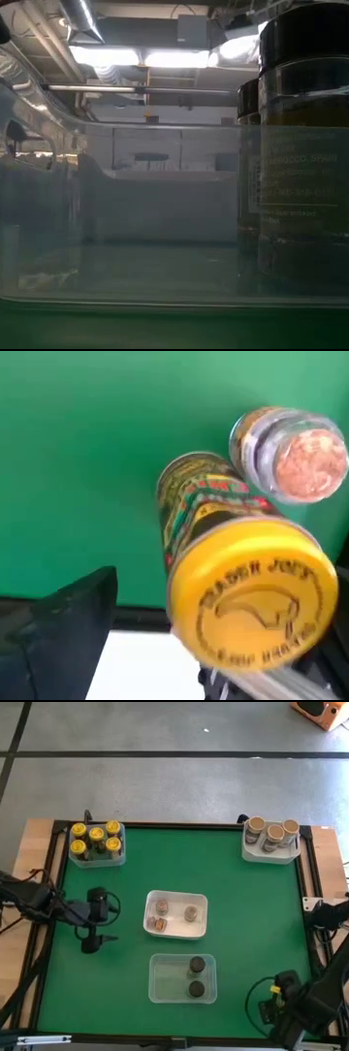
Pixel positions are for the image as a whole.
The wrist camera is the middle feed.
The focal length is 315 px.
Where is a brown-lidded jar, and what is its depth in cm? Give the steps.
Position in the image: (294, 453)
Edges: (284, 501), (294, 409)
Span in the image = sqrt((294 - 284)**2 + (501 - 409)**2) = 93 px
Actual span ~ 4.1 cm
Distance from the camera = focal length * actual span / span in the image = 315 * 4.1 / 93 = 13.9 cm
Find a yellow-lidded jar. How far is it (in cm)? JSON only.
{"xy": [250, 597], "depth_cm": 8.4}
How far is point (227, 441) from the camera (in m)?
0.179
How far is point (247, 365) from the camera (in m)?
0.163
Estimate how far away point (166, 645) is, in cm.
24.3
